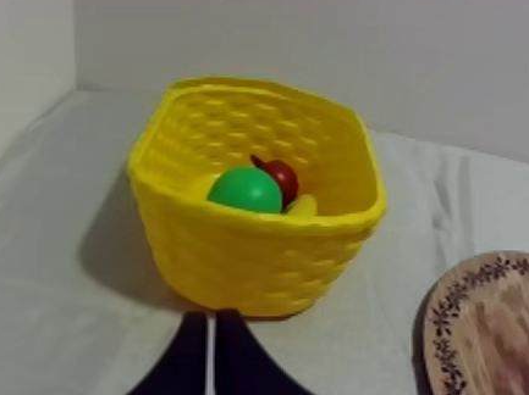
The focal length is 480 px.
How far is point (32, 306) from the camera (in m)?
0.379
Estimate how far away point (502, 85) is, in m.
0.585
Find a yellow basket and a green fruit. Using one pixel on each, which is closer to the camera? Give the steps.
Yellow basket: pixel (247, 261), depth ≈ 32.8 cm
Green fruit: pixel (244, 188), depth ≈ 42.4 cm
Comparison: 32.8 < 42.4
Closer to the camera: yellow basket
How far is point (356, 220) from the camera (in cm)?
31.1
